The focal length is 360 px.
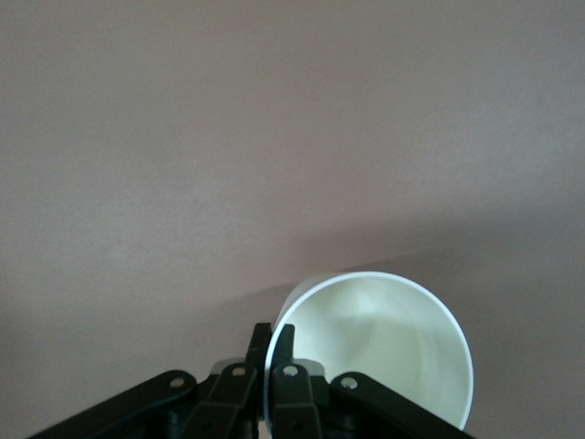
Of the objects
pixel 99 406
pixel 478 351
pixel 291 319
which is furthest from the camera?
pixel 478 351

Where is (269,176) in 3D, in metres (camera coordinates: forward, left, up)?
(0.239, 0.018, 0.032)

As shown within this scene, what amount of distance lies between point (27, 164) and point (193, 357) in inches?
6.89

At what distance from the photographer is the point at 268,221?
23.8 cm

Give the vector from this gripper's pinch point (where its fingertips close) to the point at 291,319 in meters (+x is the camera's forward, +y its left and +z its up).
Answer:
(0.038, -0.008, 0.007)

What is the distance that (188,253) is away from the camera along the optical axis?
239mm

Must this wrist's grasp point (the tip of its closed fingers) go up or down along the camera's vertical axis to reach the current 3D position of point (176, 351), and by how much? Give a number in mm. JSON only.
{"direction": "down", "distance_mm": 24}

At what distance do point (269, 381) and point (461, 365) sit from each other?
79 millimetres

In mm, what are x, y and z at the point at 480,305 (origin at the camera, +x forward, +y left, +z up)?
(235, -123, -54)

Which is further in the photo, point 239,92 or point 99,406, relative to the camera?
point 239,92

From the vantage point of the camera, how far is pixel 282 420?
0.290ft

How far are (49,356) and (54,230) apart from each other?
0.086m

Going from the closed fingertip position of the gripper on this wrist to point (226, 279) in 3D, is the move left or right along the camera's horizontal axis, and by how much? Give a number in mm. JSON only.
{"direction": "left", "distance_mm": 36}

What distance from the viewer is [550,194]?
0.235 metres

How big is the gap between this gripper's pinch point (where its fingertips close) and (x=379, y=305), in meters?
0.068

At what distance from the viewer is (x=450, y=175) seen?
237 mm

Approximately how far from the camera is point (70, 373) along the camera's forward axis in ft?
0.783

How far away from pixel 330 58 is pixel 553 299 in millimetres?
220

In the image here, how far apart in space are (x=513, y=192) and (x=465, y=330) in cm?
9.8

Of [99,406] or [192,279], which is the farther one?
[192,279]

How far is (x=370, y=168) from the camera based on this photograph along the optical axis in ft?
0.781

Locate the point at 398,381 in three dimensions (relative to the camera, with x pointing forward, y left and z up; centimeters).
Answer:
(17.9, -5.2, -8.0)

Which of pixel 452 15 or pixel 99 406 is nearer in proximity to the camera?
pixel 99 406

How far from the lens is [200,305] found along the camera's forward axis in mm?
238

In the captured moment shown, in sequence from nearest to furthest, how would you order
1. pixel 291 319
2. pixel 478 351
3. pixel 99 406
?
1. pixel 99 406
2. pixel 291 319
3. pixel 478 351

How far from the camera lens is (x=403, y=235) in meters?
0.237

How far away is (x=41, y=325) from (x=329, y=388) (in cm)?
22.5
